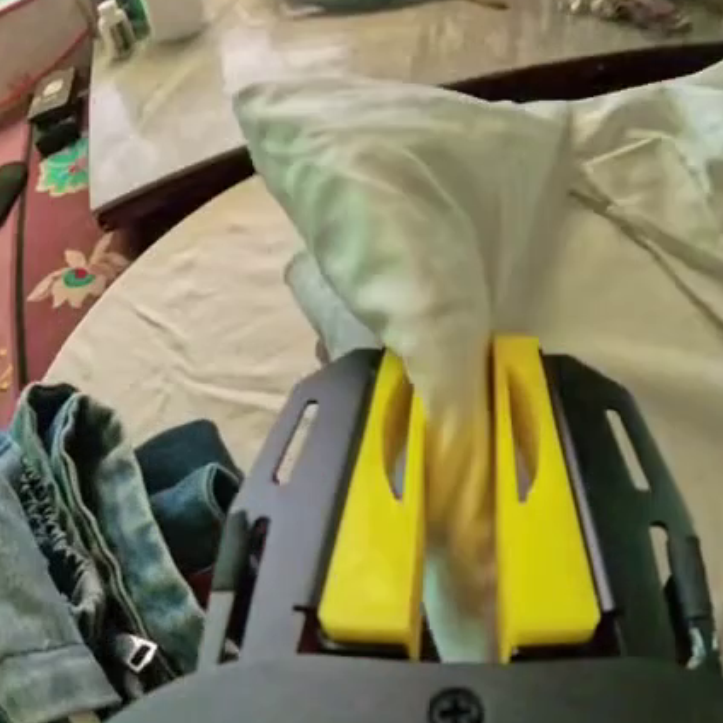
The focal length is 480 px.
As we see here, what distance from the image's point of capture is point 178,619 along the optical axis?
180 millimetres

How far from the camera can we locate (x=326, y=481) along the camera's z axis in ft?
0.282

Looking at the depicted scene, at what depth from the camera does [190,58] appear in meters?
0.687

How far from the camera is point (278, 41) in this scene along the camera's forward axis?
0.677 metres

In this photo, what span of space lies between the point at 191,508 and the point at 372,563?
0.527 ft

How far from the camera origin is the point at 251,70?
2.105 feet

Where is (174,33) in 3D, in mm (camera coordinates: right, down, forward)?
(-370, -580, 732)

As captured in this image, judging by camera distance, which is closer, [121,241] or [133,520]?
[133,520]

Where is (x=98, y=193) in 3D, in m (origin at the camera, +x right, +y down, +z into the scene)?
(-0.343, -0.204, 0.551)

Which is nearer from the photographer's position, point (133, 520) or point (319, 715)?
point (319, 715)

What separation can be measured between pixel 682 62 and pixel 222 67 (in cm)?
84.8

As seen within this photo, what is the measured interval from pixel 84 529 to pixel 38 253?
2.215 feet

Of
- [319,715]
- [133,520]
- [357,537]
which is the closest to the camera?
[319,715]

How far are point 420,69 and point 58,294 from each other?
61.1cm

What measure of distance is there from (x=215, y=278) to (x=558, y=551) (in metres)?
0.501

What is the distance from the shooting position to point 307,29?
0.688 meters

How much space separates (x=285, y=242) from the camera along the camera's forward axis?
52.2cm

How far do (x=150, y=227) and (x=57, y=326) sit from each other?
7.63 inches

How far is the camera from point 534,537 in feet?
0.234

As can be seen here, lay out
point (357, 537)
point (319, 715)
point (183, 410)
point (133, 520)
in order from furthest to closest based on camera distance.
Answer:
point (183, 410)
point (133, 520)
point (357, 537)
point (319, 715)

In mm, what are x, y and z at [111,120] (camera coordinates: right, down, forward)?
(-393, -350, 631)

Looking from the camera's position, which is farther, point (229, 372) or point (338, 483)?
point (229, 372)

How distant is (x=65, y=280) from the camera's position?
25.65 inches
